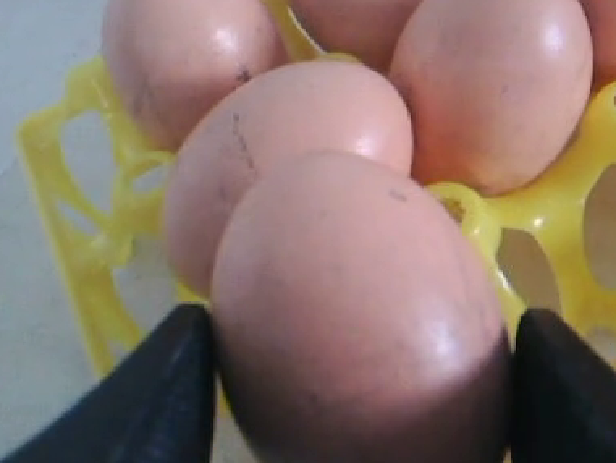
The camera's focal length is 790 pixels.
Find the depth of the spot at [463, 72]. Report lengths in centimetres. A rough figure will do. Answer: Its depth is about 15 centimetres.
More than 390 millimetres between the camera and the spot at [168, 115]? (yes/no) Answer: No
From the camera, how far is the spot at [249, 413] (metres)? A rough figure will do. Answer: Looks like 0.11 metres.
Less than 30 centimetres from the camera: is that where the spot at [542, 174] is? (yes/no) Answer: Yes
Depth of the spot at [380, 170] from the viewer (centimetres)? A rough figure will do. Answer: It's 12 centimetres away.
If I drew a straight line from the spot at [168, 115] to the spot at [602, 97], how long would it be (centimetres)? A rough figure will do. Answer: Best guess: 10 centimetres.
